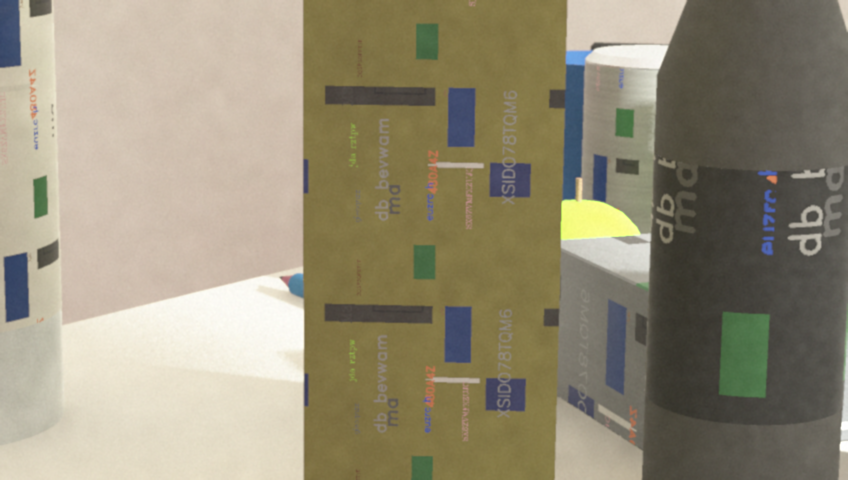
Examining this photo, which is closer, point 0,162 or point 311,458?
point 311,458

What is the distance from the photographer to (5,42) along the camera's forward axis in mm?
617

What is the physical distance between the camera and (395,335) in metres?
0.49

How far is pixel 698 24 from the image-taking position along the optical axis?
0.53 m

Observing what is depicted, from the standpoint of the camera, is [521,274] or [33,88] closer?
[521,274]

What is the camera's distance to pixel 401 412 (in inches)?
19.43

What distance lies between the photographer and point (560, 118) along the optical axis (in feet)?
1.56

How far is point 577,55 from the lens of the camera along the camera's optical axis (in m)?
1.01

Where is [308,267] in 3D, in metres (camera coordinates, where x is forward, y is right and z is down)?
(0.487, -0.030, 0.007)

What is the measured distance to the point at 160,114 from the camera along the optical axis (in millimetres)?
4148

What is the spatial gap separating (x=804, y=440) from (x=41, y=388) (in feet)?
0.88

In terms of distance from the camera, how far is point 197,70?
4.11 m

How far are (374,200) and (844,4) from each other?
3.49 m

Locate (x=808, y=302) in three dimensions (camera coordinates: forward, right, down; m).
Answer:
(0.535, 0.111, 0.018)

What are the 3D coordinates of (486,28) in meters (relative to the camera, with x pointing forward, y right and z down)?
(0.472, 0.016, -0.054)

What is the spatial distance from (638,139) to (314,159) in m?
0.41

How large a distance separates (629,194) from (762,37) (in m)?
0.35

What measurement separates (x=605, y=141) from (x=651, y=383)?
1.083ft

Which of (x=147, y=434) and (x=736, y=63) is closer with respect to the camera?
(x=736, y=63)

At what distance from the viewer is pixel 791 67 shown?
521 millimetres

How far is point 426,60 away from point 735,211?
110 millimetres

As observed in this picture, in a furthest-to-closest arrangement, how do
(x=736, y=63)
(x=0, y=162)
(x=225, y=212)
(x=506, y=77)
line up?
(x=225, y=212) → (x=0, y=162) → (x=736, y=63) → (x=506, y=77)

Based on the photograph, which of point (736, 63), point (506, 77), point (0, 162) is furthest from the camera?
point (0, 162)
